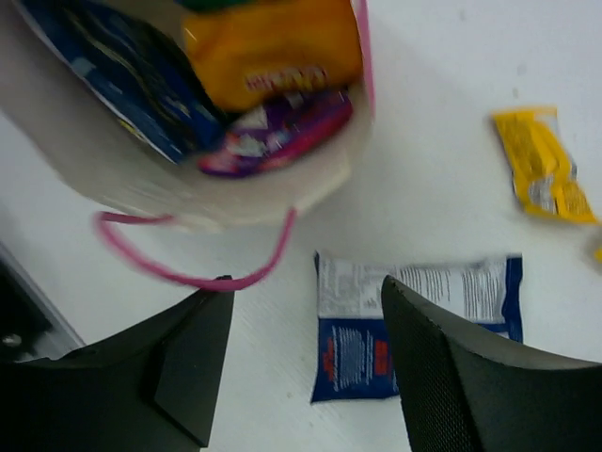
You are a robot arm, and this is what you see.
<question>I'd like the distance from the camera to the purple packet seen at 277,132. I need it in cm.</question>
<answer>29.8 cm</answer>
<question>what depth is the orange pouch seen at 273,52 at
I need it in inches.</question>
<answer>10.4 in</answer>
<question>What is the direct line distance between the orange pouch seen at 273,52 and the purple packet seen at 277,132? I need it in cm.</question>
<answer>5.9 cm</answer>
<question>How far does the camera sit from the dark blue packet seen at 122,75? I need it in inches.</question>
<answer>10.2 in</answer>
